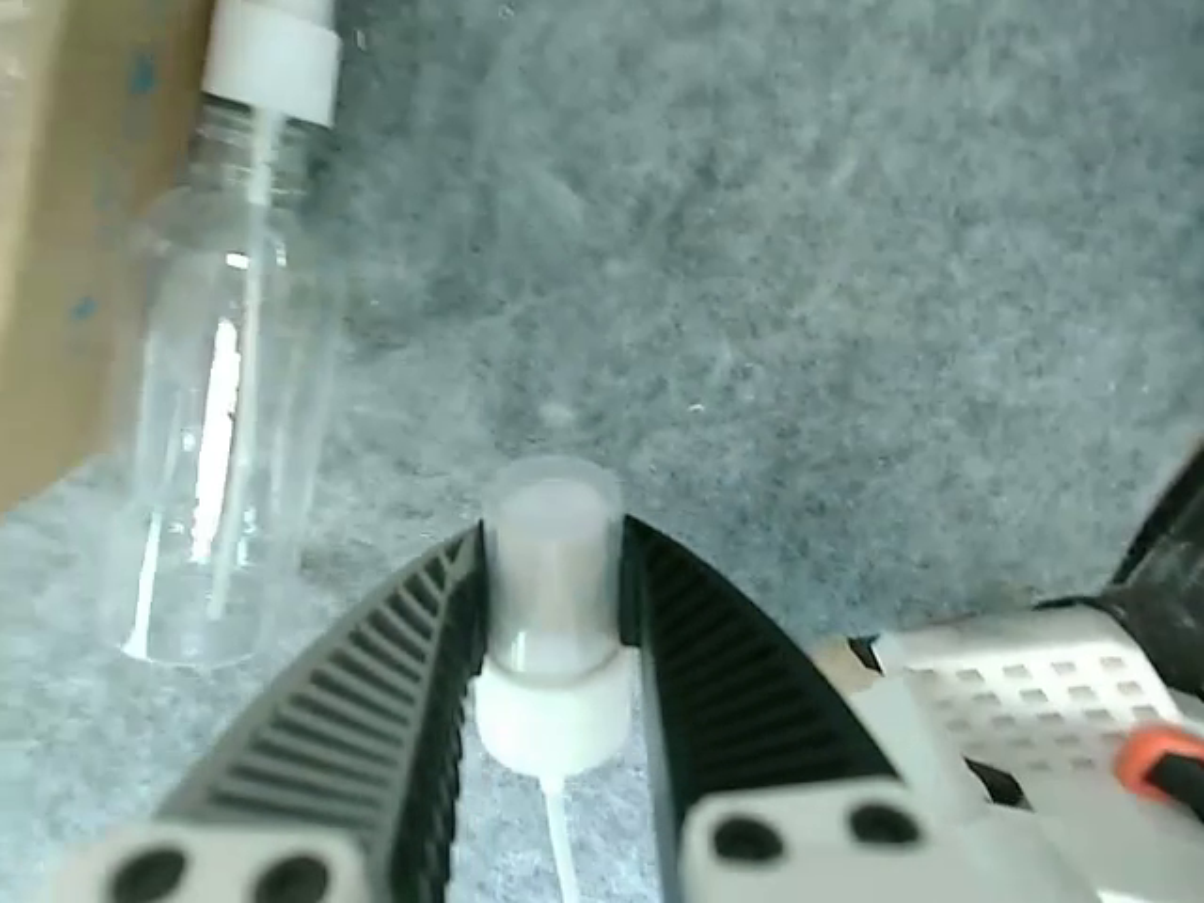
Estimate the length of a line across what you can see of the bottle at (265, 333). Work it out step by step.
Real size: about 4.2 cm
Edges: (148, 323), (335, 339)
Size in the image = sqrt((335 - 148)^2 + (339 - 323)^2) = 188 px
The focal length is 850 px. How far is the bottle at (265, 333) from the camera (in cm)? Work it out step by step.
Depth = focal length * real size / size in the image = 850 * 4.2 / 188 = 19.0 cm
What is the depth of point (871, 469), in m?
0.196
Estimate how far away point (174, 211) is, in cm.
17.9
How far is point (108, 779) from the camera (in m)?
0.267
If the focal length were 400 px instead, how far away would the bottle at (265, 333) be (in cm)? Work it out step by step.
Depth = focal length * real size / size in the image = 400 * 4.2 / 188 = 8.9 cm
